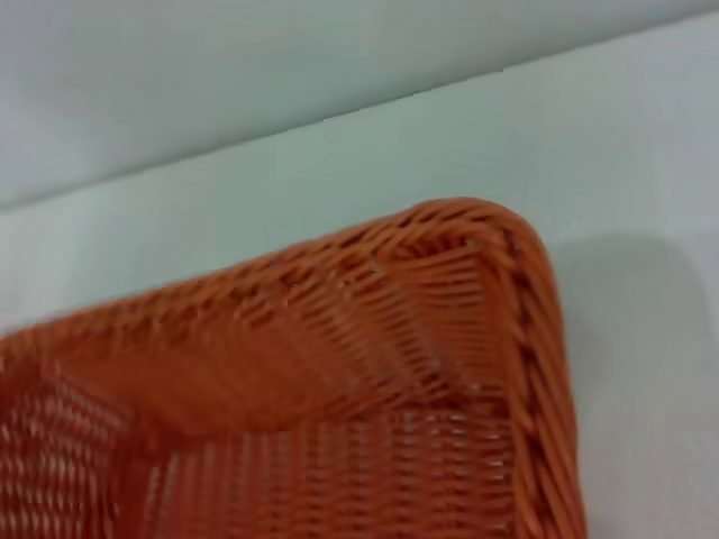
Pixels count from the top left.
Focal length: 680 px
Q1. Estimate the distance between the camera and pixel column 552, row 255. Report lengths in inches.
A1. 14.6

Q2. Which sits closer to the camera, pixel column 602, row 197 or pixel column 629, row 421, in this frame?
A2. pixel column 629, row 421

Q3. Tell me the distance from the viewpoint to pixel column 302, row 374. Report lengths in inches.
A3. 13.7

Q4. In this image, which is closer: pixel column 699, row 256 or pixel column 264, row 434?
A4. pixel column 699, row 256

Q5. Give me the range from the camera to pixel column 319, row 396. Report lengths in inches.
A5. 14.2

Q6. Estimate how far pixel column 302, row 374 lies from pixel column 629, row 421 in the physical scene. Report lengths in inches.
A6. 6.2

Q7. Pixel column 319, row 396 from pixel column 264, row 434, distance? Report lengths in inches.
A7. 1.9

